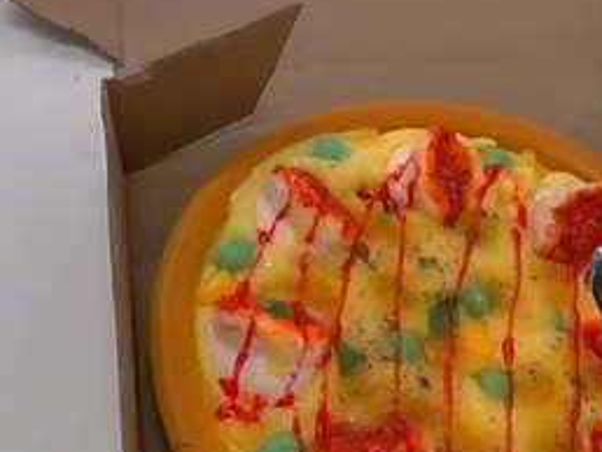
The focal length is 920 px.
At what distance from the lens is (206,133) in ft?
0.97

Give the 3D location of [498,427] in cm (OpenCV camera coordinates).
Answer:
(5.0, 5.2, 24.1)

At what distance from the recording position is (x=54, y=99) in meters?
0.30

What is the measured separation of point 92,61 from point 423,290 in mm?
138

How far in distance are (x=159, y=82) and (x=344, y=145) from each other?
6.0 centimetres

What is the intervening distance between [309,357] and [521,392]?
0.06 metres

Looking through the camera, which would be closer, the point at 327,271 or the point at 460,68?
the point at 327,271

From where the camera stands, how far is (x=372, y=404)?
23.8cm

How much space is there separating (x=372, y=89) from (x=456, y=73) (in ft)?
0.11

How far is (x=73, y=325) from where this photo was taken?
256 mm

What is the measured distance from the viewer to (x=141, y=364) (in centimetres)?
24.5

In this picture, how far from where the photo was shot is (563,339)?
25.9cm

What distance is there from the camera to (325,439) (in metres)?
0.23

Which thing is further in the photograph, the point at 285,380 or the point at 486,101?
the point at 486,101

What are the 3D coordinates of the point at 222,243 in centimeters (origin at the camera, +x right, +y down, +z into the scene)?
(-2.2, 0.5, 25.8)

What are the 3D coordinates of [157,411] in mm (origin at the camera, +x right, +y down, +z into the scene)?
(-38, 49, 239)

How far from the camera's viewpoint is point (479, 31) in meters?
0.34

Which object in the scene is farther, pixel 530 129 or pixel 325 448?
pixel 530 129

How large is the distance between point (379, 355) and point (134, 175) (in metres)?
0.10

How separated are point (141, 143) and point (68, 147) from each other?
0.090 ft

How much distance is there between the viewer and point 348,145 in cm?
28.4
